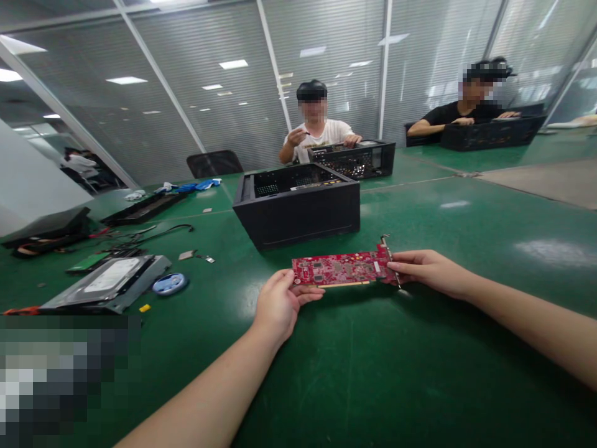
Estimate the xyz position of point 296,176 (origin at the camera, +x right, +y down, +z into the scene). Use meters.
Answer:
(-0.006, -0.233, 0.744)

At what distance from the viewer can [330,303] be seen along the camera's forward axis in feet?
1.05

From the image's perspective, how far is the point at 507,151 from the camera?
1.00 meters

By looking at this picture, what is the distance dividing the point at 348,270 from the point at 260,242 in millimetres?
236

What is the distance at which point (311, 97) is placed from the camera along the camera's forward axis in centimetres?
111.1

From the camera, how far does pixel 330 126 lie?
1385mm

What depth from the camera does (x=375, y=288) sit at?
32.8 cm

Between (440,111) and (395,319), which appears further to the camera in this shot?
(440,111)

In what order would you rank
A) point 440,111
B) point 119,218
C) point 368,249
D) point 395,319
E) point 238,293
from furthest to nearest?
point 440,111 > point 119,218 > point 368,249 > point 238,293 > point 395,319

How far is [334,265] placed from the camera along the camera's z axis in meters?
0.33

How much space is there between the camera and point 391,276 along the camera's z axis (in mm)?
312

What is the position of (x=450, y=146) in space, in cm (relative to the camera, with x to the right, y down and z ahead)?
(99.4, -66.9, 123.8)

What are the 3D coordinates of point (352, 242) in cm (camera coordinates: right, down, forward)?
(13.7, 6.3, 48.0)

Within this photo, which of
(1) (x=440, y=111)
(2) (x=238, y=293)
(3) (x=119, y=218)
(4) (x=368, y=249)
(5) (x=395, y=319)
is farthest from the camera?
(1) (x=440, y=111)

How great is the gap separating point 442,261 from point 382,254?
8.7cm

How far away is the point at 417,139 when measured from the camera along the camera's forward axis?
144.6cm

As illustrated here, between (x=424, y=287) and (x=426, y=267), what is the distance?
0.07 m

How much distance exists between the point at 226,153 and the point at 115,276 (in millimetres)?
1870

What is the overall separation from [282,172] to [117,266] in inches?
23.02

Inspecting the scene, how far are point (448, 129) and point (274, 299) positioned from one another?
1704mm

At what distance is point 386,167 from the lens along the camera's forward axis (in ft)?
2.99

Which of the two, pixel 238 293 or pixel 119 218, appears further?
pixel 119 218
